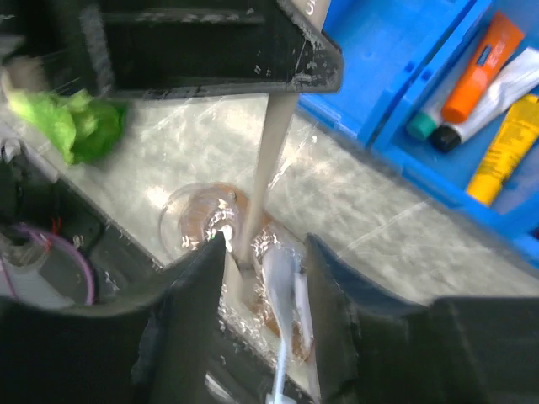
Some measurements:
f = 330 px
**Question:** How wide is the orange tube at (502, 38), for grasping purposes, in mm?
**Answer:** 31 millimeters, roughly.

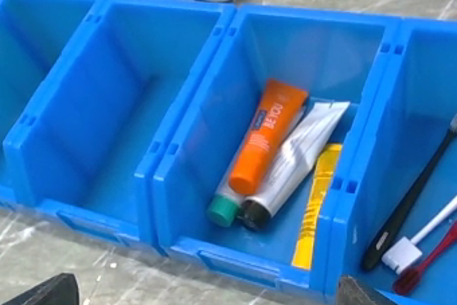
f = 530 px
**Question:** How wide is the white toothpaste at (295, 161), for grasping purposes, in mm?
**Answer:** 36 millimeters, roughly.

